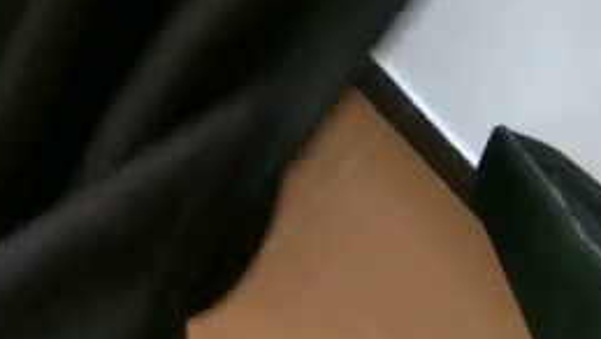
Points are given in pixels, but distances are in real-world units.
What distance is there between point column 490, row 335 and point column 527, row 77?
The straight-line distance between point column 490, row 335 and point column 527, row 77 is 0.52 metres.
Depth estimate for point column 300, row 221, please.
The distance from the camera to point column 300, row 221 is 1.56 metres.
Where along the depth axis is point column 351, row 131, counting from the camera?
Point column 351, row 131 has a depth from the camera of 1.72 metres.
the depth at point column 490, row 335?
Judging by eye, point column 490, row 335 is 1.64 metres from the camera.
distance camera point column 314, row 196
Point column 314, row 196 is at a depth of 1.60 metres.
